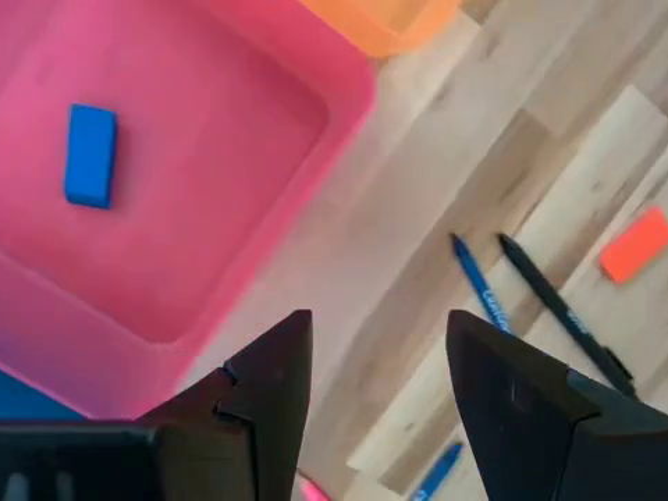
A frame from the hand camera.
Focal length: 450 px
Question: Quick one: the spot at <71, 434> or the pink bin @ <199, 166>, which is farther out from the camera?
Answer: pink bin @ <199, 166>

Question: Compute the depth of the spot at <334, 130> in camera coordinates. [millimeters] Just the number.
Answer: 241

Question: Quick one: depth of the spot at <621, 377>? [millimeters] Just the number.
Answer: 275

Question: How far back from the lens is the spot at <383, 258>? [millimeters] Just the number.
Answer: 257

Question: Tell me the distance from the viewpoint to the spot at <420, 476>. [millimeters] Just the number.
Answer: 277

Question: I want to know how far the spot at <343, 267> is from the camera. [millimeters] Just the number.
Answer: 256

